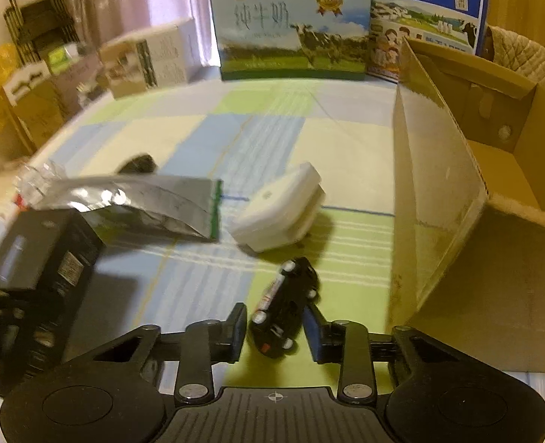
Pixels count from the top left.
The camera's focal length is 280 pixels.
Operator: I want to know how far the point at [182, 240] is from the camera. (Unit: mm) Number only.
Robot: 227
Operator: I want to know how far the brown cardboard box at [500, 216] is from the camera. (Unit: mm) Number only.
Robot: 59
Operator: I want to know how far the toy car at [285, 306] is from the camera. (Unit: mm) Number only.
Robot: 158
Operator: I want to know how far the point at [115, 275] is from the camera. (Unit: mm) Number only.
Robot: 205
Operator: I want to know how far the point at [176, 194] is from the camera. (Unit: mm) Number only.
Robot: 226
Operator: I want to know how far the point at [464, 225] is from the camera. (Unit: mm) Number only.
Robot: 73
